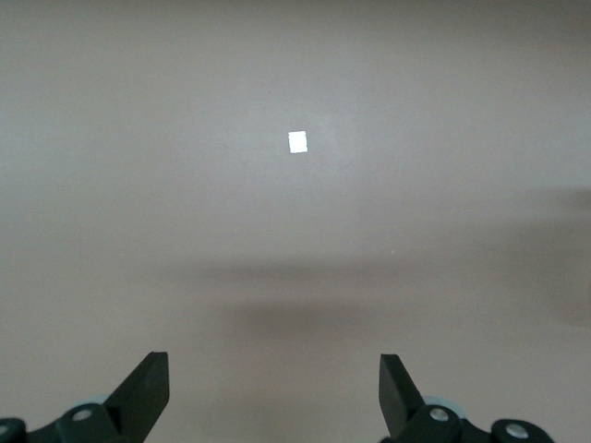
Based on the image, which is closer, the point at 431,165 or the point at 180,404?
the point at 431,165

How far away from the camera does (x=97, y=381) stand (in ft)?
1.953

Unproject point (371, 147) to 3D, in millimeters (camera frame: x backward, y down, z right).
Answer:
(-547, -120, 112)

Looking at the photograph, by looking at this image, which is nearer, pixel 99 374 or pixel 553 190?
pixel 553 190

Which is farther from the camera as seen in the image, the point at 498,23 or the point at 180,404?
the point at 180,404

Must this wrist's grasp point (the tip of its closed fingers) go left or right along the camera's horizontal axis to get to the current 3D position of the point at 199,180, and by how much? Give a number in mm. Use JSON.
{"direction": "left", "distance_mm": 142}

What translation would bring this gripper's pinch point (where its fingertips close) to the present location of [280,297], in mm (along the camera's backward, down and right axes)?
(-411, 54, -19)

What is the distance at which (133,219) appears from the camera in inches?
22.17

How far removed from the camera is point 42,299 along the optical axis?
1.903 feet

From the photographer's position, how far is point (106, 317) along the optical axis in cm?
58.3

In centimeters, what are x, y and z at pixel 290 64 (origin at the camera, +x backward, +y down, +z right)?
(-53.5, -24.2, -1.2)

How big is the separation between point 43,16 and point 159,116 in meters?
0.224

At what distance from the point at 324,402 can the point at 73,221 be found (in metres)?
0.504

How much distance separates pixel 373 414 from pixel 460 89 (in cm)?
53.8

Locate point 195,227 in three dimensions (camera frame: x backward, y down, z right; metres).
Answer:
(-0.563, 0.003, -0.162)

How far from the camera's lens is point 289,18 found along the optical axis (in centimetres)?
52.9

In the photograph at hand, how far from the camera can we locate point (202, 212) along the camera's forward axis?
56.1 centimetres

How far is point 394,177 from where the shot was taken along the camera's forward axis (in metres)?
0.552

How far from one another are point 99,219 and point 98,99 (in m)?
0.185

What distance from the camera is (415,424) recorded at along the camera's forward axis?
10.1cm

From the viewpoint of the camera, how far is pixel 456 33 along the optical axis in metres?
0.528

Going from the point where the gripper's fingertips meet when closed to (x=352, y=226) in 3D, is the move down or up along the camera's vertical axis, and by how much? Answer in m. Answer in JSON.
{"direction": "up", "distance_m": 0.061}

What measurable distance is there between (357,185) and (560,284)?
0.362m

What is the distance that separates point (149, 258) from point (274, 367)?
0.270 m

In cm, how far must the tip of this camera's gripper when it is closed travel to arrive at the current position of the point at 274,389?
47.9
